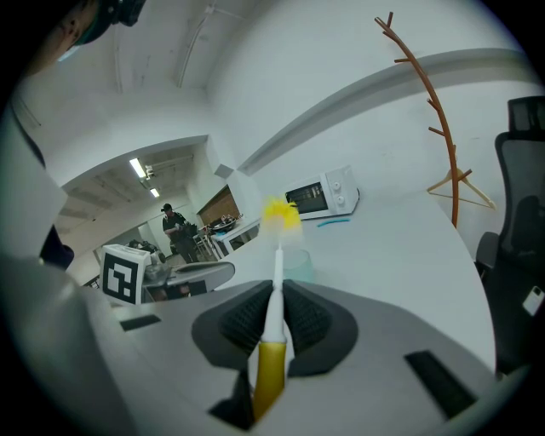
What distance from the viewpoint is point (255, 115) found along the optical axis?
3.512ft

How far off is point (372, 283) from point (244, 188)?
5.561 feet

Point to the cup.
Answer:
[295, 266]

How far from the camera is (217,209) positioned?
3.224 m

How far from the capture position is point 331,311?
0.055 metres

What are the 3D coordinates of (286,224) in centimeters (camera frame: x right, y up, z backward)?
(1.3, -1.1, -17.2)

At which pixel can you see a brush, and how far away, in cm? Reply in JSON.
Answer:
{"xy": [273, 301], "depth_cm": 9.5}

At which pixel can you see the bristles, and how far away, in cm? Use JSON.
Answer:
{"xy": [280, 216], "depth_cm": 17.6}

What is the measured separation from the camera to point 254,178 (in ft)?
5.547

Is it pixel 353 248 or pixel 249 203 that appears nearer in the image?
pixel 353 248

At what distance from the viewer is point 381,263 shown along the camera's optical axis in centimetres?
26.5

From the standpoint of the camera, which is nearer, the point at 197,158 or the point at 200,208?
the point at 197,158

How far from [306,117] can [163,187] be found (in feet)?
19.008

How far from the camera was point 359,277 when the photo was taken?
265 millimetres

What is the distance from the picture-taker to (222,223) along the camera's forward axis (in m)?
1.445

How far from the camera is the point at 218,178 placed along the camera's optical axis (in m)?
2.345

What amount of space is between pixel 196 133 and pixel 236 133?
606 mm

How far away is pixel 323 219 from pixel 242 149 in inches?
50.07

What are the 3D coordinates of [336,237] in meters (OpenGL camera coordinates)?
(0.242, -0.084, -0.487)

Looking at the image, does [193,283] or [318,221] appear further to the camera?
[318,221]
